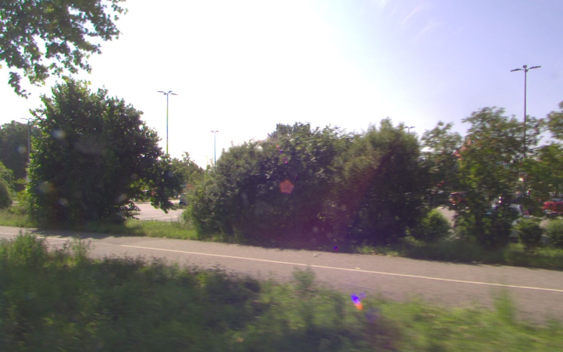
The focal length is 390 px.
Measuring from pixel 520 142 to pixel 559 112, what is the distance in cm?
95

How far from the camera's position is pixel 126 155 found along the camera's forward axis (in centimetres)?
1932

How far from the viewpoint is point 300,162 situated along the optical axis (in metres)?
12.0

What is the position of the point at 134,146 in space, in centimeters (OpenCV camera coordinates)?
(-668, -130, 1853)

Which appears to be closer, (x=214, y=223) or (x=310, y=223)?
(x=310, y=223)

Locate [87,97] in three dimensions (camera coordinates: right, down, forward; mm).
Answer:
(-8786, -3372, 18566)

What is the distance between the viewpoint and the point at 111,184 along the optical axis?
1887 centimetres

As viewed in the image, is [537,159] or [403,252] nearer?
[403,252]

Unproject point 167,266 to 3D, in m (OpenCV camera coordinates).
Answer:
(-2.09, 1.60, 7.33)

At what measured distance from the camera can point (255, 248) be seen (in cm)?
1052

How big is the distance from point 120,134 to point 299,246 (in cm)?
1358

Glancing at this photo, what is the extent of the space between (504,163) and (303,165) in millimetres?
5428

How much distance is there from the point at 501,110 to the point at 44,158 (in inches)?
697

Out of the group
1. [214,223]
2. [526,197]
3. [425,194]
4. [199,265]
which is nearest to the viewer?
[199,265]

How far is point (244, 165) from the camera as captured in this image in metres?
12.2

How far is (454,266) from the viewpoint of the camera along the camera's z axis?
764 centimetres

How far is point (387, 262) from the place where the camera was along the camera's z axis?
8.15m

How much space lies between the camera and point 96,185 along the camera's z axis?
18208mm

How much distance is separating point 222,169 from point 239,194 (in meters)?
1.42

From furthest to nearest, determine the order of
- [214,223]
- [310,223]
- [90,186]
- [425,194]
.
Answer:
1. [90,186]
2. [214,223]
3. [310,223]
4. [425,194]

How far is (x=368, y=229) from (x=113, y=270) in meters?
6.16

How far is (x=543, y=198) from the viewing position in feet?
30.7
